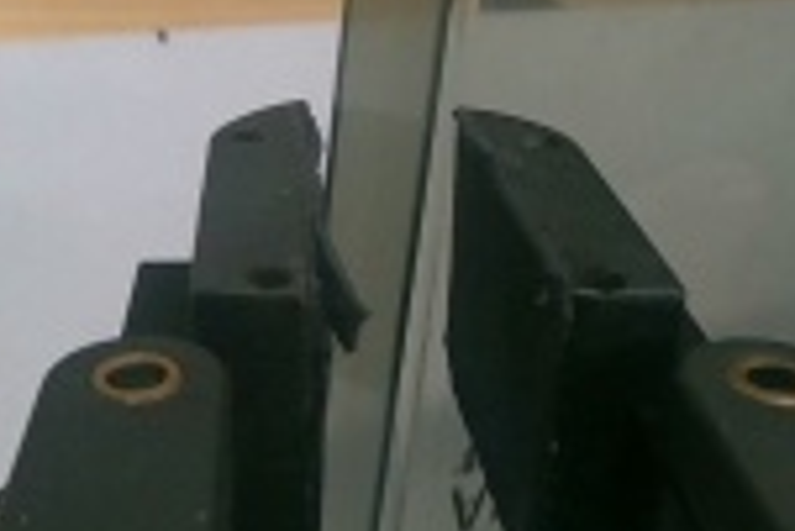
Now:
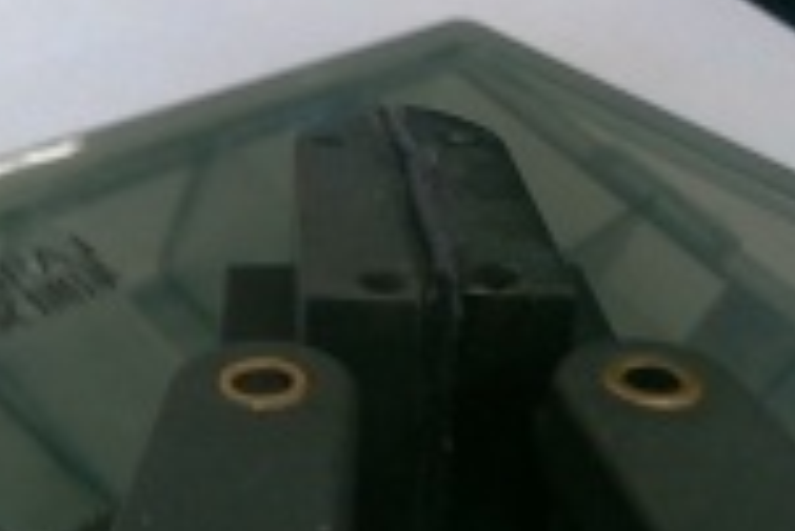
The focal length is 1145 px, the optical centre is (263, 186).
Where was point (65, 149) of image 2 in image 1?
out of view
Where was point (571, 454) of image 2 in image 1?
on the gripper
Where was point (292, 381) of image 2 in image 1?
on the gripper
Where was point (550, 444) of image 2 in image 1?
on the gripper
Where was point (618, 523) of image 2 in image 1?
on the gripper
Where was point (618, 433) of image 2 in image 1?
on the gripper
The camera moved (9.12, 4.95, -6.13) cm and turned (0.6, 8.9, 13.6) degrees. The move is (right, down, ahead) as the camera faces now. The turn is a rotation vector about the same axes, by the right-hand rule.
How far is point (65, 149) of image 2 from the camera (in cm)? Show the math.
In image 1: out of view, so can't triangulate
Estimated depth ≈ 20.9 cm
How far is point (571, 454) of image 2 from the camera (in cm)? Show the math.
In image 1: it moves with the camera, so can't triangulate
Estimated depth ≈ 7.0 cm
